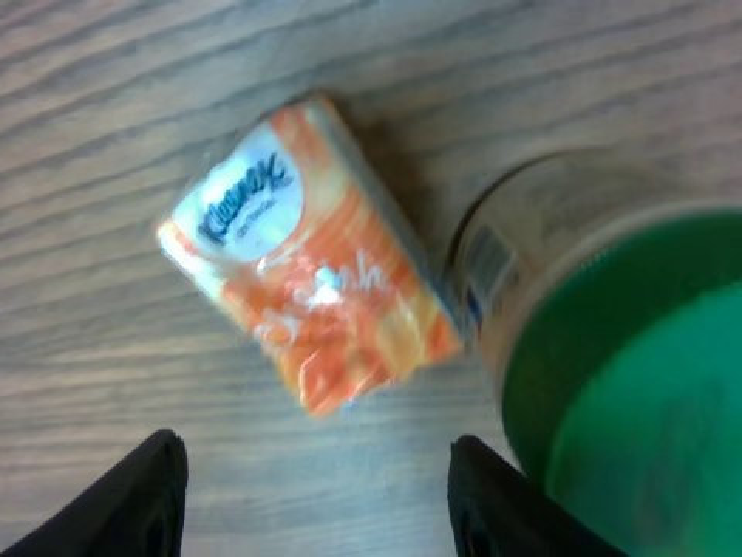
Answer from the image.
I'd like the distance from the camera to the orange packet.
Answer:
120 mm
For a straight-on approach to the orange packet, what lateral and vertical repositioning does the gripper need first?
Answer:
10 mm to the left; 30 mm up
